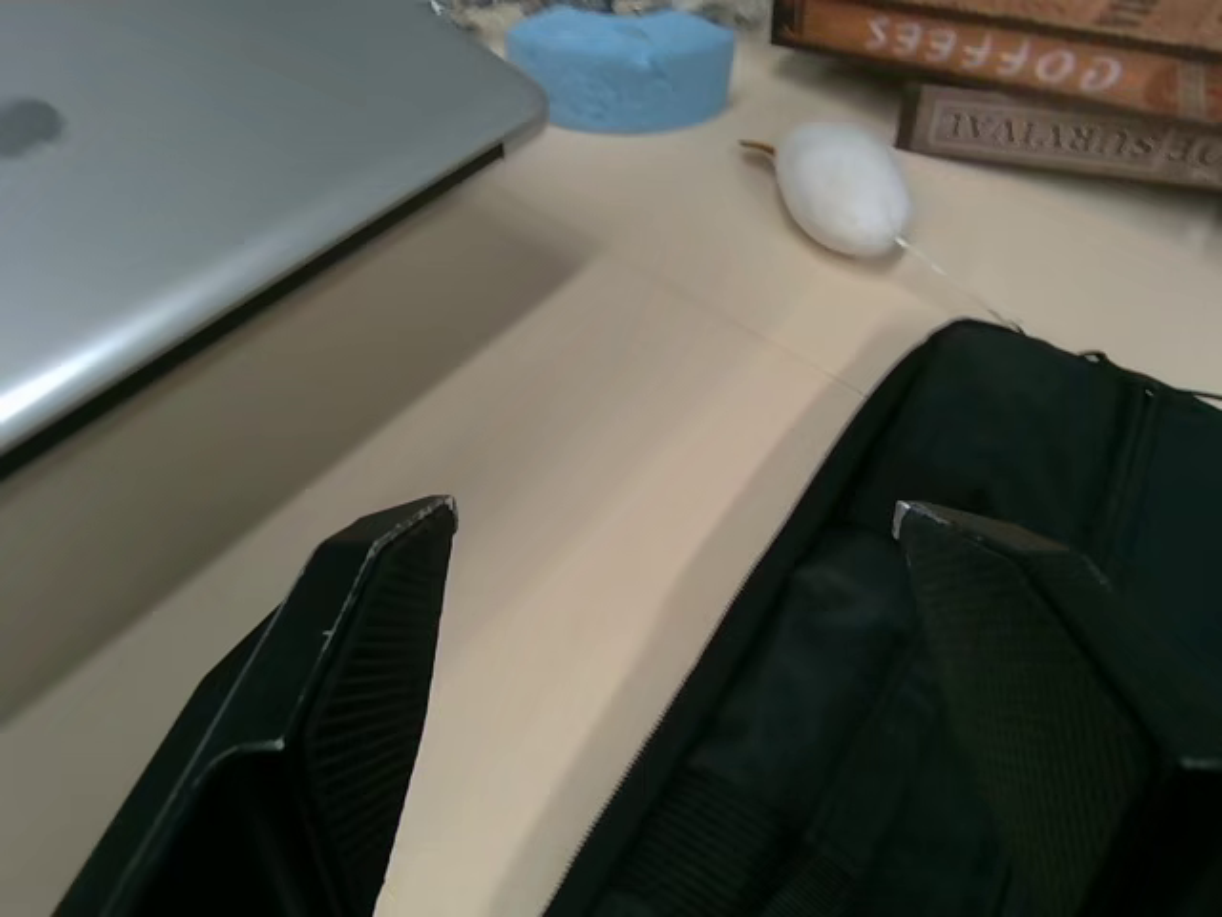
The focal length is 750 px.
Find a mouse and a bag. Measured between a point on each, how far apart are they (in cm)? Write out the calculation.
Mouse: pixel (842, 182), depth ≈ 37.4 cm
Bag: pixel (799, 784), depth ≈ 20.5 cm
Difference in the image plane ≈ 23.7 cm
Depth difference = 37.4 - 20.5 = 16.9 cm
Distance = √(difference in the image plane² + depth difference²) = √(23.7² + 16.9²) = 29.1 cm
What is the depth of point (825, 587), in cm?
23.9
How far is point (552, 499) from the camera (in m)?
0.276
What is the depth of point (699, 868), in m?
0.189
